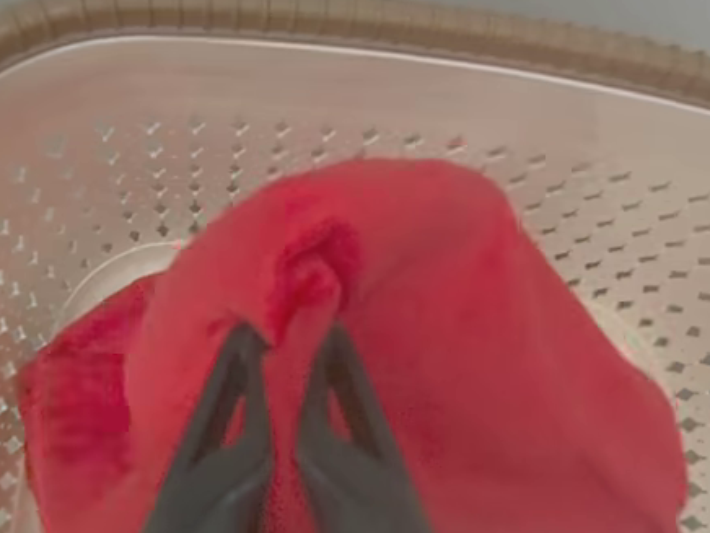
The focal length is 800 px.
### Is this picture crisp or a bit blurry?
Quite blurry and soft

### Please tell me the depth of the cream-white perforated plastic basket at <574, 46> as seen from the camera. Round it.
20 centimeters

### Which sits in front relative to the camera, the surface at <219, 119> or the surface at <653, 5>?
the surface at <219, 119>

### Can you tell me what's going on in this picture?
A dark gripper reaches toward crumpled red fabric lying in a pale basket with small holes in its sides.

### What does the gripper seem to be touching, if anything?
It seems to be pinching a fold of red cloth.

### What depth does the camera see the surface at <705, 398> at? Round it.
31 centimeters

